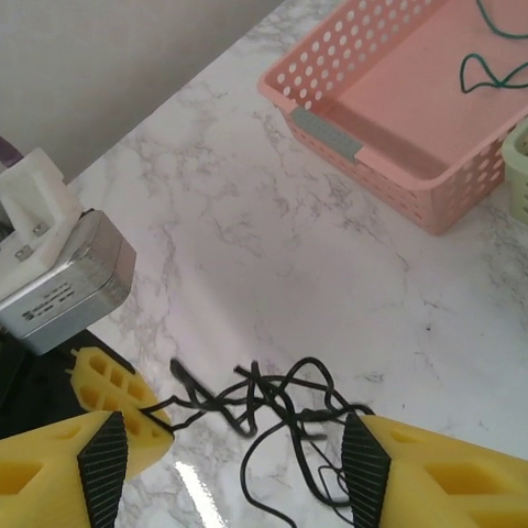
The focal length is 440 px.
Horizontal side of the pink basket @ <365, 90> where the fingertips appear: left
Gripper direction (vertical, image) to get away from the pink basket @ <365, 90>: down.
